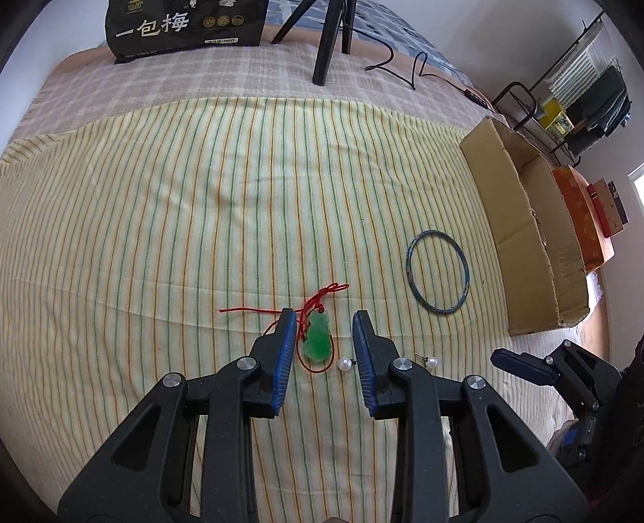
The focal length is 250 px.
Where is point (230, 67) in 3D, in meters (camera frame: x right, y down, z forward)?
(-0.106, -0.214, 0.211)

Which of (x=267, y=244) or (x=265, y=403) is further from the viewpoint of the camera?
(x=267, y=244)

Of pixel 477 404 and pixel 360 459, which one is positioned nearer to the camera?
pixel 477 404

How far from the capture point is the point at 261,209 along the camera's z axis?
16.1 cm

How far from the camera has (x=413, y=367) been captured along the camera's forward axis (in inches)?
2.90

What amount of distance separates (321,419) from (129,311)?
5.20 inches

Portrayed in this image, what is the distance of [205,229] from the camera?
0.14 meters

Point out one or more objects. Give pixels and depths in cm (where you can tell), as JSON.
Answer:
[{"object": "cable", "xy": [402, 78]}, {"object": "green jade pendant", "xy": [318, 337], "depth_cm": 14.1}, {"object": "clothes rack", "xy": [572, 105]}]

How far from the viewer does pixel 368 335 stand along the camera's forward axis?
9.7cm

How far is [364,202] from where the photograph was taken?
18.8 cm

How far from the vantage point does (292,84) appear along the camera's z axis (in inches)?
8.79

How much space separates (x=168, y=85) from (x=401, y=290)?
299 millimetres

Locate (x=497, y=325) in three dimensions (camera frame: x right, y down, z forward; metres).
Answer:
(0.167, 0.068, 0.187)

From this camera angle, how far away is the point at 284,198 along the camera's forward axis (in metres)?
0.17

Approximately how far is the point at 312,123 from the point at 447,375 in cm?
23.9

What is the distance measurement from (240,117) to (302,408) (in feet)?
0.74

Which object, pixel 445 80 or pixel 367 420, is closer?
pixel 367 420

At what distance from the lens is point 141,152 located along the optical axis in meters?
0.15
